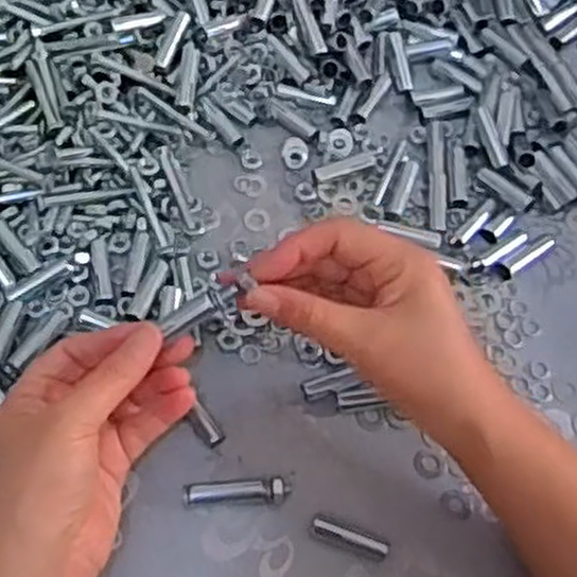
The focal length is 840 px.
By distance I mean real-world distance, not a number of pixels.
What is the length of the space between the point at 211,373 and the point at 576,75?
1.082ft

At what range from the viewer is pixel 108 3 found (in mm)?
540

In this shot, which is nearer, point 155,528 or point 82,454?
point 82,454

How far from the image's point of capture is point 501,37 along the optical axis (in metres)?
0.58

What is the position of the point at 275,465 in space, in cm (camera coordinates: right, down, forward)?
(-0.7, 9.3, 44.2)

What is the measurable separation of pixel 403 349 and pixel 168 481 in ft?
0.48

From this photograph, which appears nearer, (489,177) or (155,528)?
(155,528)

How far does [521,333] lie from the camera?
495 millimetres

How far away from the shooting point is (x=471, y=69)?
57.7 centimetres

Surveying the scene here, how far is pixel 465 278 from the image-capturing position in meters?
0.50

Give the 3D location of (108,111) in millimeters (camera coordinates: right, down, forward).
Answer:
(-110, -108, 513)

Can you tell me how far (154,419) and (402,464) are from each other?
14.1 centimetres

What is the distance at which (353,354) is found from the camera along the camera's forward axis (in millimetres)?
374

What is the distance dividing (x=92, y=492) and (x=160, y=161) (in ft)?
0.74

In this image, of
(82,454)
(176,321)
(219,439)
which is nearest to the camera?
(82,454)

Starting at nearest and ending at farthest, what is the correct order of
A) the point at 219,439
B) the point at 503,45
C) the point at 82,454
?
the point at 82,454, the point at 219,439, the point at 503,45

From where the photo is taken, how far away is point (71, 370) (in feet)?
1.28

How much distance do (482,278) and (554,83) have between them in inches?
6.44

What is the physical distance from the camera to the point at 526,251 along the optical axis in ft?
1.68

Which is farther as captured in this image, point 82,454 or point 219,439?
point 219,439

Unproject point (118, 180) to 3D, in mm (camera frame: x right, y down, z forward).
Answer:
(-103, -65, 507)

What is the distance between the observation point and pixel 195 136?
532mm

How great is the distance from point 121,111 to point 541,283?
27.5 centimetres
